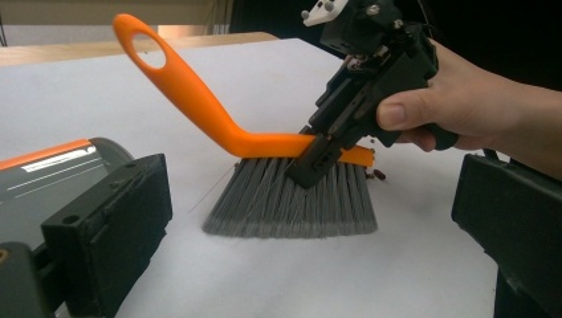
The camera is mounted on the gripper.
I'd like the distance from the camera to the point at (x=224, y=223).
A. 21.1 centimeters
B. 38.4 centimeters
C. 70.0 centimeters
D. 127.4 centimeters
A
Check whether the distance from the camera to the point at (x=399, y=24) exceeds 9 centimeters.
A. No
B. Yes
B
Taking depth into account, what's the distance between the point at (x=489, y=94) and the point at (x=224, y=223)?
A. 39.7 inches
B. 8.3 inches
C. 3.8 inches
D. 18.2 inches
B
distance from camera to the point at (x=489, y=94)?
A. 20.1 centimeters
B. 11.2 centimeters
A
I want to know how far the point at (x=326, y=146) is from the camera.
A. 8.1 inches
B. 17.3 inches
A
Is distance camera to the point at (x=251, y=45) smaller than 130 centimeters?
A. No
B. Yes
B
